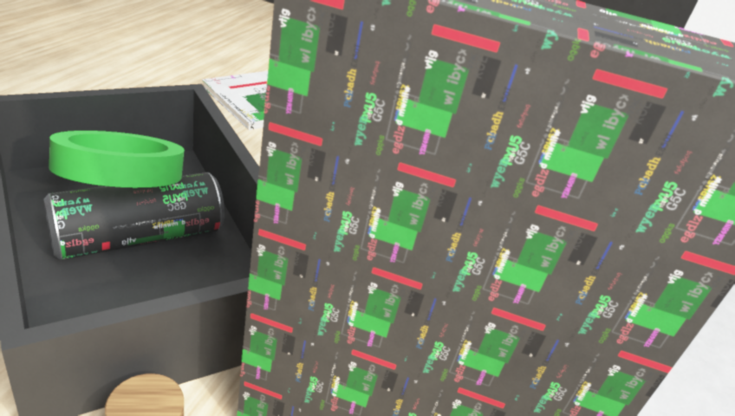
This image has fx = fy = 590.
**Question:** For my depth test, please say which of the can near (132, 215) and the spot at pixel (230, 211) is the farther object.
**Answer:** The spot at pixel (230, 211).

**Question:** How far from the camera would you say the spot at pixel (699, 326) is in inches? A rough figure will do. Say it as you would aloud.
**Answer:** Ten inches.

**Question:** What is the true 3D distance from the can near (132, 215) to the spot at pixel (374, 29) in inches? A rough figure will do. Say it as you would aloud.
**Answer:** Thirteen inches.

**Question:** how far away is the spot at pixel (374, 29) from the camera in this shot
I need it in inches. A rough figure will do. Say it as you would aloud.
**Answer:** Nine inches.

